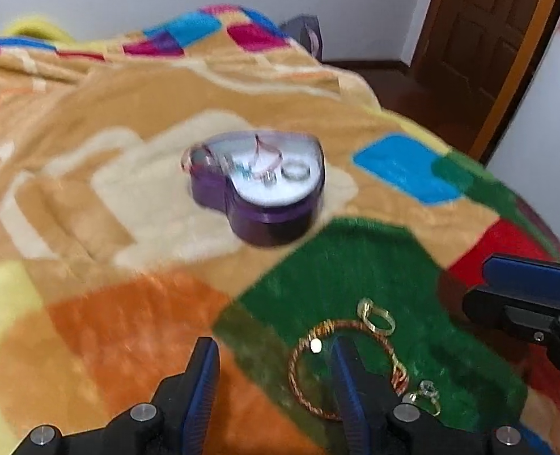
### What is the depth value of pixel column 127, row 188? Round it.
Approx. 10 inches

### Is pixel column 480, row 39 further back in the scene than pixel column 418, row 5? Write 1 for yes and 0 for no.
0

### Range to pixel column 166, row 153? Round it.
Approx. 11 inches

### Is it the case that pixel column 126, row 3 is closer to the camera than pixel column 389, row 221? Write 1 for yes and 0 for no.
0

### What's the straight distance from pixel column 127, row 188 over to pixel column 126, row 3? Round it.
Approx. 49 inches

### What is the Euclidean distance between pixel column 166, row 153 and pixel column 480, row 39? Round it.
Approx. 75 inches

